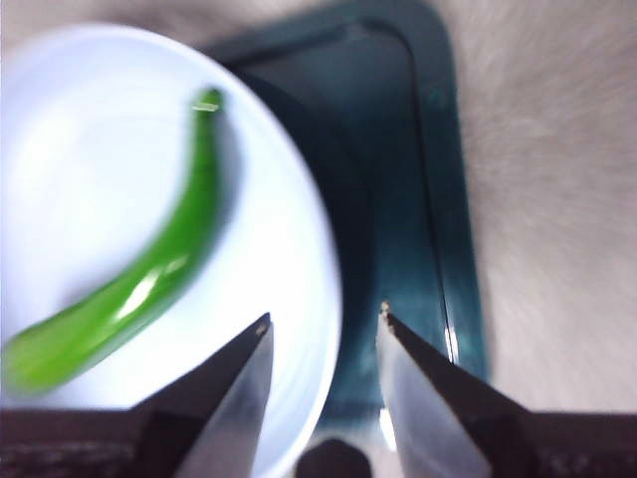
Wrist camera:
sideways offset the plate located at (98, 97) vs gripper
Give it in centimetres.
9.3 centimetres to the left.
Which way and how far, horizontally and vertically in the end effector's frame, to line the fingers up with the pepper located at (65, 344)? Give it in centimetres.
11.1 centimetres to the left and 3.8 centimetres down.
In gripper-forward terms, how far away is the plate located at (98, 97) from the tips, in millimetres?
About 87 millimetres.
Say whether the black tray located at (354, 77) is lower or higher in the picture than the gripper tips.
Higher.
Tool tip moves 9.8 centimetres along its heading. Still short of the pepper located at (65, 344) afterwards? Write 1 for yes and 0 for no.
0
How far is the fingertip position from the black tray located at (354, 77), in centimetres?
About 9.7 centimetres.
